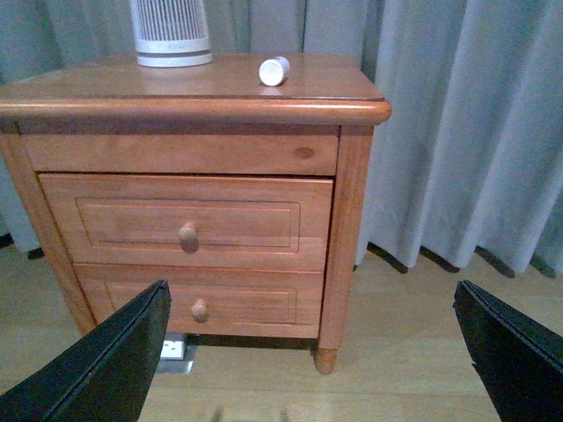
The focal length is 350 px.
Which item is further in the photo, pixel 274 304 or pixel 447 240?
pixel 447 240

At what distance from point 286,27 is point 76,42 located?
0.445 metres

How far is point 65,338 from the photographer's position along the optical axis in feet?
2.360

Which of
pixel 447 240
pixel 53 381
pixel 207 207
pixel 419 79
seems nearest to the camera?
pixel 53 381

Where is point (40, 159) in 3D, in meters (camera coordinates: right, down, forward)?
(-0.302, -0.070, 0.436)

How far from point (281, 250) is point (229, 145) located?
0.162 metres

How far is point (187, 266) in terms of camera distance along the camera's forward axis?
0.508m

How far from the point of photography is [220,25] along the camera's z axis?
27.78 inches

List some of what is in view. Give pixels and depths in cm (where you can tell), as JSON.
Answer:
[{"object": "drawer", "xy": [187, 221], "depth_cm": 46.7}, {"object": "nightstand", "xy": [176, 99]}]

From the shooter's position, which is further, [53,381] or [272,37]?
[272,37]

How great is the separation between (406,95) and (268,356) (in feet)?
1.949

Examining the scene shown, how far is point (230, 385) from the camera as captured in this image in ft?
2.092

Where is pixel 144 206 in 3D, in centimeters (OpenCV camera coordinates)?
(-18.0, -1.2, 46.0)

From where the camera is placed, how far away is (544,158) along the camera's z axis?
734mm

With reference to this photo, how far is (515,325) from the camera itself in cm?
7.9

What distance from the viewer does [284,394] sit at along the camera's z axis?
625mm

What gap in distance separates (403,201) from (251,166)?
528mm

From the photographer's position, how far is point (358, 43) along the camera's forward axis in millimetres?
701
